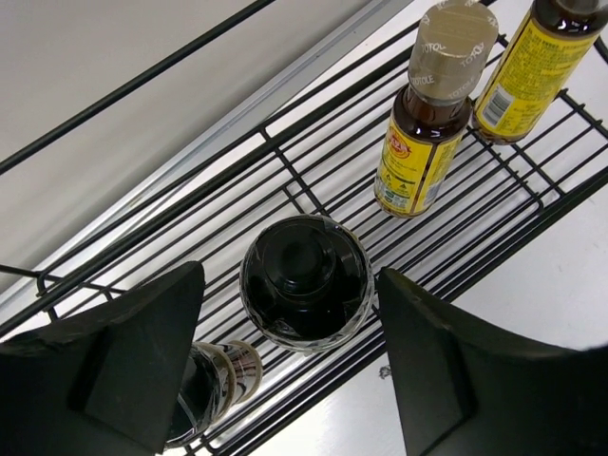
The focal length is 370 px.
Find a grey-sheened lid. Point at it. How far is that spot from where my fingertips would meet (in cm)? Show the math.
Where the fingertips would meet: at (288, 273), depth ≈ 14.9 cm
Grey-sheened lid: at (459, 28), depth ≈ 13.5 cm
Forward = object depth - fingertip depth = 13.5 - 14.9 = -1.4 cm
Right of the fingertips ≈ 6.3 cm
Down from the fingertips ≈ -9.1 cm
Straight-line distance = sqrt(forward^2 + right^2 + down^2) = sqrt((-1.4)^2 + 6.3^2 + (-9.1)^2) = 11.2 cm
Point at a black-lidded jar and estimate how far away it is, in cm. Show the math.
Position in the image: (307, 275)
Edges: (248, 314), (366, 255)
Span in pixels = sqrt((366 - 248)^2 + (314 - 255)^2) = 132 px
Physical span ≈ 6.2 cm
Distance = focal length * physical span / span in pixels = 370 * 6.2 / 132 = 17.4 cm
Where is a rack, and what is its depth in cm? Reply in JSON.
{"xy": [309, 161], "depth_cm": 44.7}
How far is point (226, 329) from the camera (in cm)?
40.1
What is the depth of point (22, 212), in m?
0.388
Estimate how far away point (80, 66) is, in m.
0.300
